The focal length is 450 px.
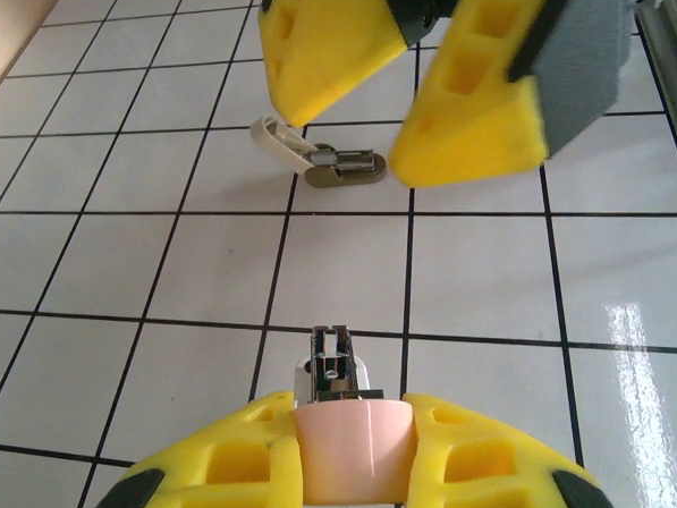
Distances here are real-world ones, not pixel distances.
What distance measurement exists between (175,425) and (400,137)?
0.870 ft

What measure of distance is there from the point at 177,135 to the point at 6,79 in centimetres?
28.3

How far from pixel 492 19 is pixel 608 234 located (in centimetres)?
26.9

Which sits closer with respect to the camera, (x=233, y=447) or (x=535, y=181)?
(x=233, y=447)

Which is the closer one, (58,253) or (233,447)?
(233,447)

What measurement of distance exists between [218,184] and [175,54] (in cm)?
21.5

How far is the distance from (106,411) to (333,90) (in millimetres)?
278

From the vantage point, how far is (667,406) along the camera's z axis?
10.18 inches

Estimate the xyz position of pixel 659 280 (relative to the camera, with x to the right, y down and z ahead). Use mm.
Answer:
(212, 18, 296)

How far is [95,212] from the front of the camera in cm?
40.7

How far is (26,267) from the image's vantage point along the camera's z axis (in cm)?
38.7

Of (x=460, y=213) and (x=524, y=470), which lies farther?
(x=460, y=213)

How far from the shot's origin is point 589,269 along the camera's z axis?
1.007ft

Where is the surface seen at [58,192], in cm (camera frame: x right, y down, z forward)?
(-27.2, -6.0, 42.8)

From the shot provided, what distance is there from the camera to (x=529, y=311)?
0.981 ft

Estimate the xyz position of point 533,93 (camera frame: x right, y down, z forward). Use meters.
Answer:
(0.042, -0.035, 0.097)

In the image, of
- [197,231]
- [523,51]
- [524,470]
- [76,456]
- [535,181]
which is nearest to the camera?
[524,470]

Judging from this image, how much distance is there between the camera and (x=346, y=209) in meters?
0.36

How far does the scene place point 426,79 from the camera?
0.359 ft

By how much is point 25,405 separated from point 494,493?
0.37 metres

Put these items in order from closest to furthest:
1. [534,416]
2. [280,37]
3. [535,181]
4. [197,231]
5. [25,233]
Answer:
[280,37], [534,416], [535,181], [197,231], [25,233]

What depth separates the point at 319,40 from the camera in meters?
0.15

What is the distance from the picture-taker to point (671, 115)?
1.182 feet
